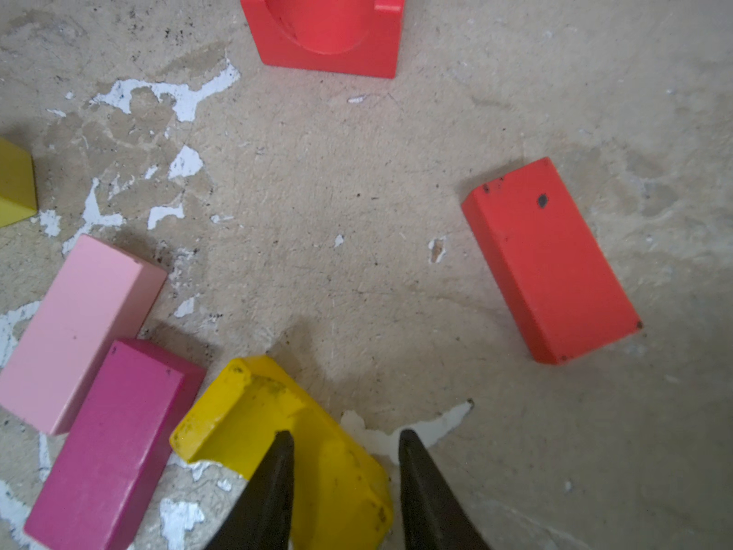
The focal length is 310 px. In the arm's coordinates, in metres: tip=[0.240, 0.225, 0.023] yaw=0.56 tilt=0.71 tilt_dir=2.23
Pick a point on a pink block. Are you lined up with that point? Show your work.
Pink block: pixel (78, 329)
Where the gripper would land, going straight down: (341, 449)
Gap right in the picture ≈ -0.092 m
Gap up in the picture ≈ 0.034 m
Picture right, in the arm's axes = (cos(yaw), sin(yaw)) = (cos(0.56), sin(0.56)) = (0.847, 0.531)
Picture up, in the arm's axes = (-sin(yaw), cos(yaw)) = (-0.531, 0.847)
Move = gap right × picture right + gap up × picture up = -0.092 × (0.847, 0.531) + 0.034 × (-0.531, 0.847) = (-0.096, -0.020) m
Target = tip + move = (0.240, 0.225) + (-0.096, -0.020) = (0.144, 0.205) m
Length of the move = √((-0.096)² + (-0.020)²) = 0.098 m
Lined up (within 0.02 m)? 0.098 ≥ 0.02, so no
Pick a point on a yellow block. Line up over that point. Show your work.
Yellow block: pixel (249, 419)
Where the gripper would land, going straight down: (341, 449)
Gap right in the picture ≈ -0.027 m
Gap up in the picture ≈ 0.009 m
Picture right, in the arm's axes = (cos(yaw), sin(yaw)) = (cos(0.56), sin(0.56)) = (0.847, 0.531)
Picture up, in the arm's axes = (-sin(yaw), cos(yaw)) = (-0.531, 0.847)
Move = gap right × picture right + gap up × picture up = -0.027 × (0.847, 0.531) + 0.009 × (-0.531, 0.847) = (-0.028, -0.007) m
Target = tip + move = (0.240, 0.225) + (-0.028, -0.007) = (0.212, 0.218) m
Length of the move = √((-0.028)² + (-0.007)²) = 0.029 m
Lined up already (within 0.02 m)? 0.029 ≥ 0.02, so no
